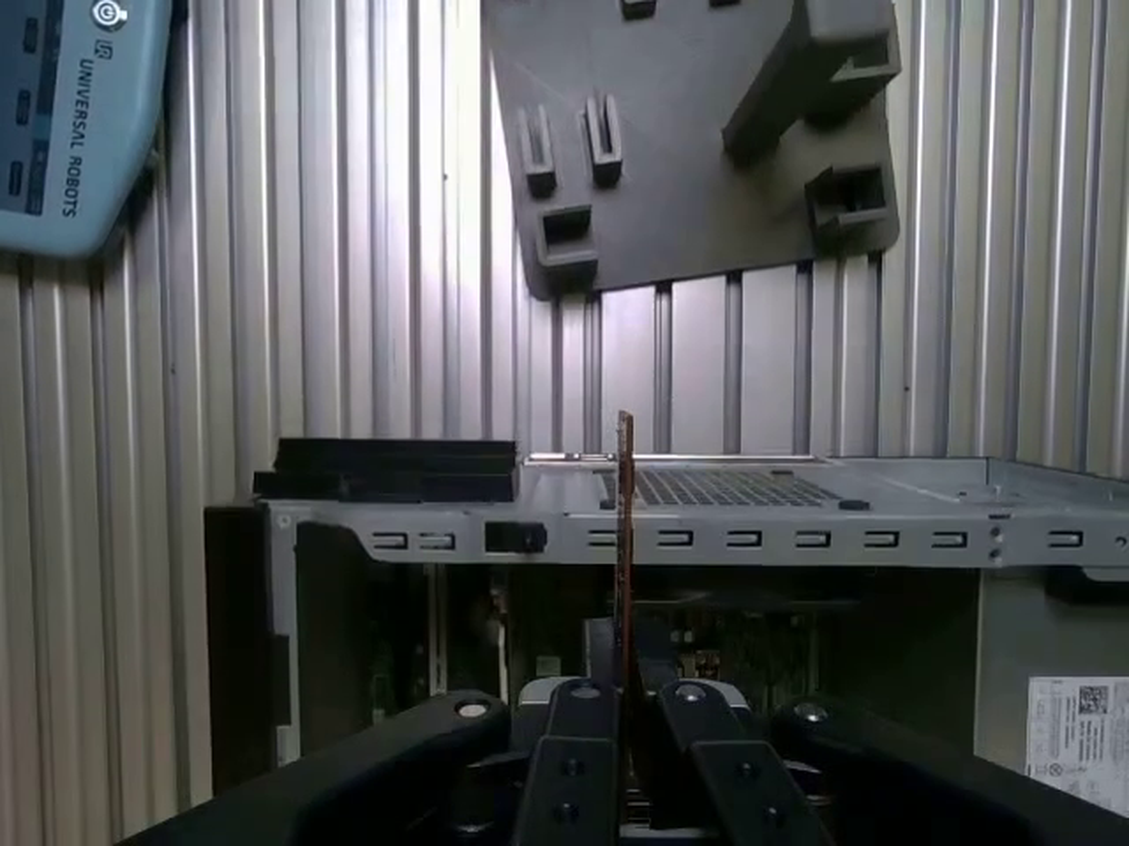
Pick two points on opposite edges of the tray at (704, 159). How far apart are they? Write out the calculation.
Real size ≈ 20.7 cm
Edges: (507, 149), (889, 149)
Size in pixels = 889 - 507 = 382 px
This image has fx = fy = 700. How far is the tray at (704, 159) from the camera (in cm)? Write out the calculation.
Depth = focal length × real size / size in pixels = 700 × 20.7 / 382 = 37.9 cm
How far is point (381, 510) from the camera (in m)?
0.223
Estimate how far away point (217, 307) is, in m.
0.383
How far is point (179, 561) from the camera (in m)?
0.394
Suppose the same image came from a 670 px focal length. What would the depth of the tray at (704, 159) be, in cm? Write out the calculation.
Depth = focal length × real size / size in pixels = 670 × 20.7 / 382 = 36.3 cm
